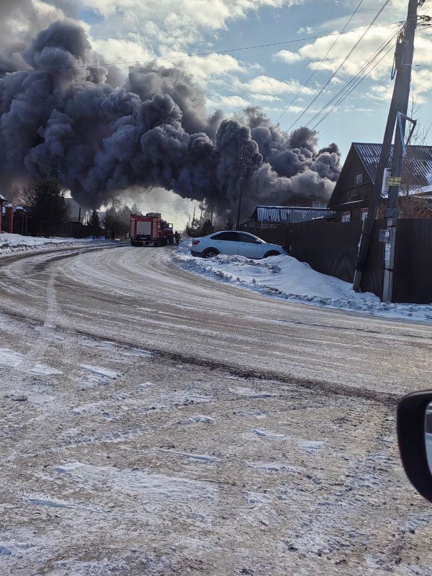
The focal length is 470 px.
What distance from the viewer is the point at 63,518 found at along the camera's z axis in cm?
186

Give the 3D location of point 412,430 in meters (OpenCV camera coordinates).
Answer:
(0.51, 0.37, 1.27)

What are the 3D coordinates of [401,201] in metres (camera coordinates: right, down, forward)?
(7.44, -3.50, 19.22)

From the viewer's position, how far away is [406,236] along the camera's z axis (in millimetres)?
10963

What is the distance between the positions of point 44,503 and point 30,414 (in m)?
1.07

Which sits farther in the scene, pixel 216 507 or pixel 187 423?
pixel 187 423

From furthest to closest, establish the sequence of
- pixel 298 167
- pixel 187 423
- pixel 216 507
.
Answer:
pixel 298 167
pixel 187 423
pixel 216 507

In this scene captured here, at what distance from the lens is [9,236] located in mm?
35754

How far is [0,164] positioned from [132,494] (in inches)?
3108

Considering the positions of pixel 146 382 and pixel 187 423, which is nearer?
pixel 187 423

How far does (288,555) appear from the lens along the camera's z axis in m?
1.72

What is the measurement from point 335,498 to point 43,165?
68.2 meters

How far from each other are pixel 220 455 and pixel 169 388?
1193mm

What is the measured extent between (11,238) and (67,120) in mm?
38656

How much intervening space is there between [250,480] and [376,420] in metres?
1.25

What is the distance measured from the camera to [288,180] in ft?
198

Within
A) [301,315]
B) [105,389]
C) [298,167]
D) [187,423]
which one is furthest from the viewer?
[298,167]

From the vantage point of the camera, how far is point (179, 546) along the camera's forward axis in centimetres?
174

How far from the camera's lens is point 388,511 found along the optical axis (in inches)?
81.1

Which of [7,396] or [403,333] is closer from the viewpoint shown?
[7,396]

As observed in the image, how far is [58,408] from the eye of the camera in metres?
3.05

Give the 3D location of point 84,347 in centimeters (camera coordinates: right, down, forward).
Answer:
(-136, 61, 482)

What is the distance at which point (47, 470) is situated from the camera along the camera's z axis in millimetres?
2242
